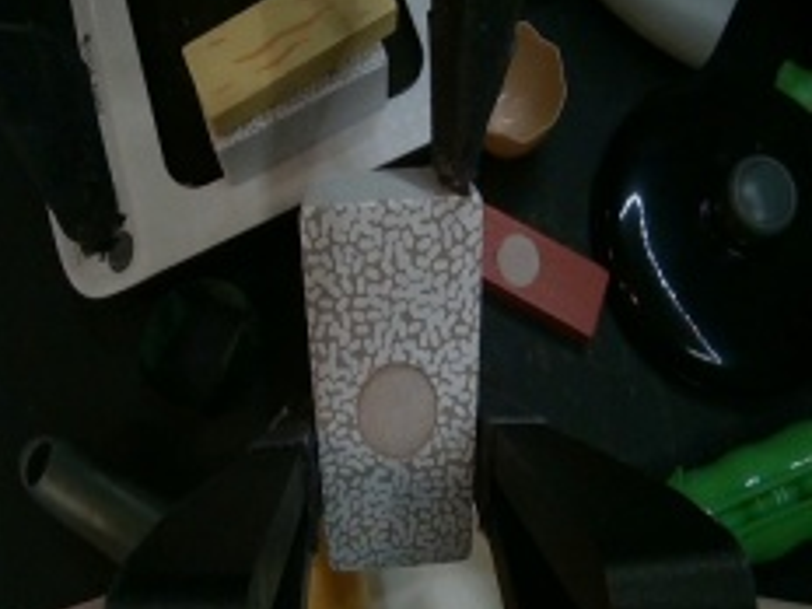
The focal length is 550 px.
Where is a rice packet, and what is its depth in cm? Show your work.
Pixel: (390, 369)
Edges: (313, 371), (477, 371)
Size in the image = 477 - 313 = 164 px
Real size ≈ 3.6 cm
Depth = focal length × real size / size in the image = 550 × 3.6 / 164 = 12.1 cm
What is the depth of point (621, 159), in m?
0.243
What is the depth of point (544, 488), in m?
0.091
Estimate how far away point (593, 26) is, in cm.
27.7
